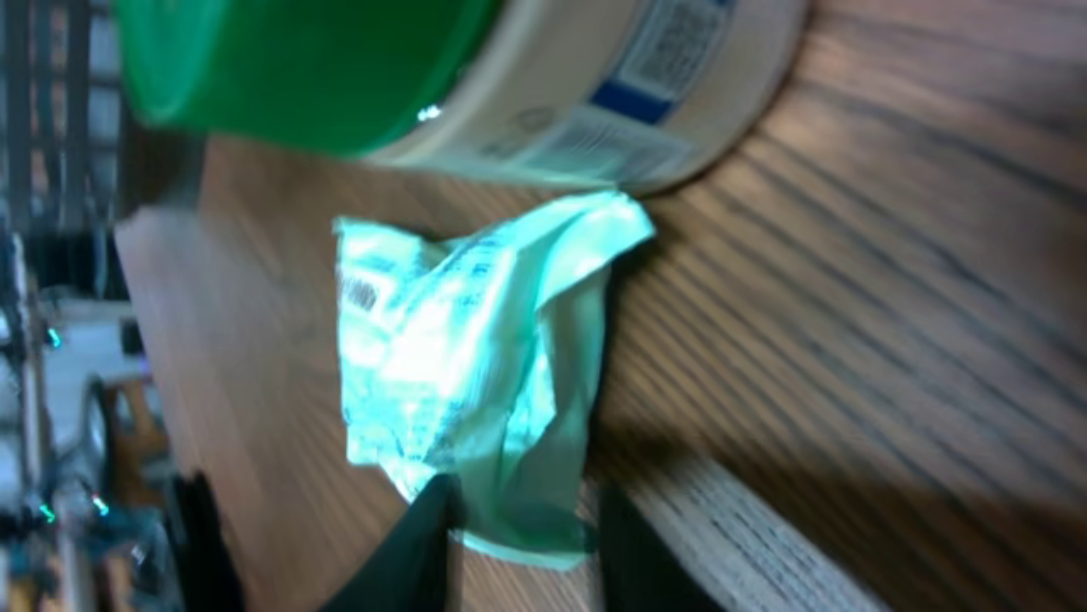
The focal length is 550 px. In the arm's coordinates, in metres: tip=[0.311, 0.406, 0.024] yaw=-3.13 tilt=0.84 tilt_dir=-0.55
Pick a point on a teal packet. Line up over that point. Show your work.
Teal packet: pixel (473, 311)
Going straight down, the gripper lands at: (640, 464)
Offset right in the picture: about -0.022 m
Offset up in the picture: about 0.033 m
Picture right, in the arm's axes = (cos(yaw), sin(yaw)) = (cos(-3.13), sin(-3.13)) = (-1.000, -0.012)
Picture up, in the arm's axes = (-sin(yaw), cos(yaw)) = (0.012, -1.000)
Move = offset right * picture right + offset up * picture up = -0.022 * (-1.000, -0.012) + 0.033 * (0.012, -1.000) = (0.022, -0.033) m
Goal = tip + move = (0.311, 0.406) + (0.022, -0.033) = (0.333, 0.373) m
Length of the move = sqrt(0.022^2 + (-0.033)^2) = 0.040 m
Lined up to begin with (within 0.02 m)? 0.040 >= 0.02, so no
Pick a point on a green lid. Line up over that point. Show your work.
Green lid: pixel (315, 75)
Going straight down, the gripper lands at: (640, 464)
Offset right in the picture: about 0.010 m (measured in the arm's xy plane; from this camera angle, the point appears left of the landing spot)
Offset up in the picture: about 0.059 m
Picture right, in the arm's axes = (cos(yaw), sin(yaw)) = (cos(-3.13), sin(-3.13)) = (-1.000, -0.012)
Picture up, in the arm's axes = (-sin(yaw), cos(yaw)) = (0.012, -1.000)
Move = offset right * picture right + offset up * picture up = 0.010 * (-1.000, -0.012) + 0.059 * (0.012, -1.000) = (-0.009, -0.059) m
Goal = tip + move = (0.311, 0.406) + (-0.009, -0.059) = (0.302, 0.347) m
Length of the move = sqrt((-0.009)^2 + (-0.059)^2) = 0.060 m
Lined up to begin with (within 0.02 m)? 0.060 >= 0.02, so no
